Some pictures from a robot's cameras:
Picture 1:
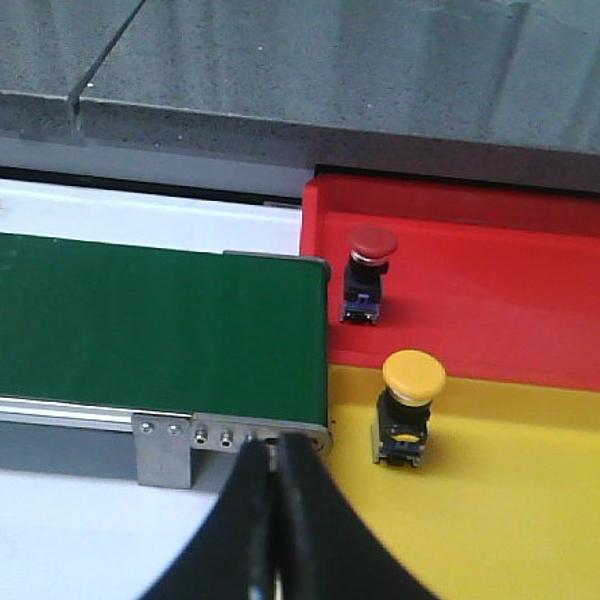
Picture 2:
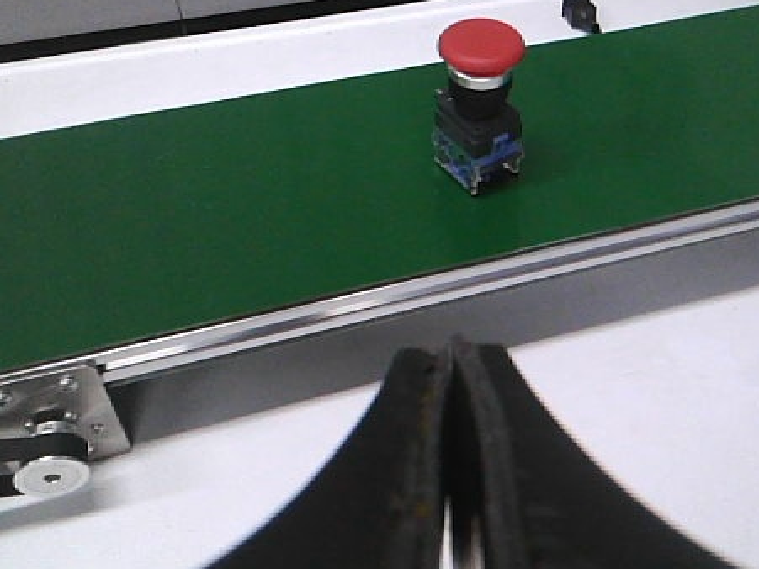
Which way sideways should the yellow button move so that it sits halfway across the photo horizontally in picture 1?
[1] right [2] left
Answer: 2
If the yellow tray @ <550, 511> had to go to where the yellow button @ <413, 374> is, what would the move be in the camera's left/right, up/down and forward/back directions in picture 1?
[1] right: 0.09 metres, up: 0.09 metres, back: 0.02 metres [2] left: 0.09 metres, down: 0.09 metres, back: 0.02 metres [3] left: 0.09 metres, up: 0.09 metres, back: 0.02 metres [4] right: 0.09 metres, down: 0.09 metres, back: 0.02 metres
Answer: 3
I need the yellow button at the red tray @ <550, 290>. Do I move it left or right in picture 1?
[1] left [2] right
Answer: 2
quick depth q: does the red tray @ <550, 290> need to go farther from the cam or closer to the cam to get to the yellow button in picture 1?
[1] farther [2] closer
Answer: 2
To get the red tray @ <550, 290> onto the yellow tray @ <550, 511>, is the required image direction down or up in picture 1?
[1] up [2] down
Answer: 2
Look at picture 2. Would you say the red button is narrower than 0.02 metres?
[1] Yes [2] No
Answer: 2
